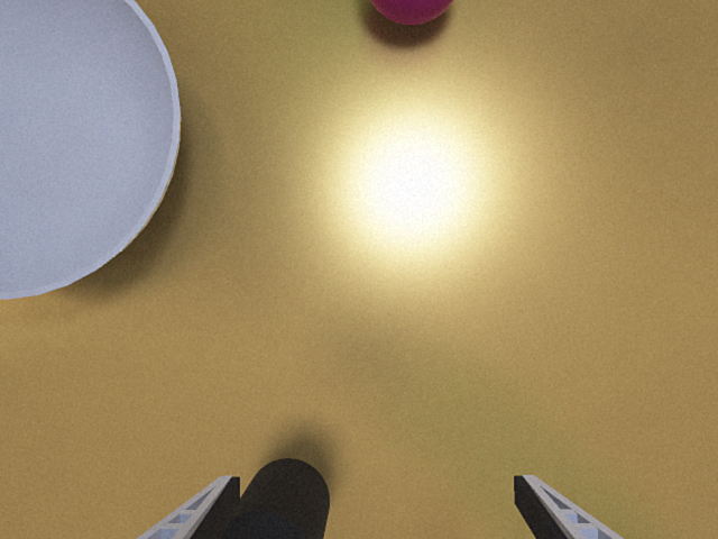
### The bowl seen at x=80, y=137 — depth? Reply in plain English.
That's 253 mm.

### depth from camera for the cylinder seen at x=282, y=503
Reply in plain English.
194 mm or so.

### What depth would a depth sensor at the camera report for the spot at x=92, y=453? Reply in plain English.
Approximately 249 mm.

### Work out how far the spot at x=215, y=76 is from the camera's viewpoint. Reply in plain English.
About 257 mm.

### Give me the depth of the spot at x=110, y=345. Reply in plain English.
Close to 251 mm.

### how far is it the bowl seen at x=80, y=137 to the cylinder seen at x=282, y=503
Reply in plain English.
Roughly 210 mm.

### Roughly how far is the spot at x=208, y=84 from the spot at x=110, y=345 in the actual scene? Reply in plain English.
Estimated: 148 mm.

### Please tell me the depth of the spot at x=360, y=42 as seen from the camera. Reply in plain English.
About 256 mm.

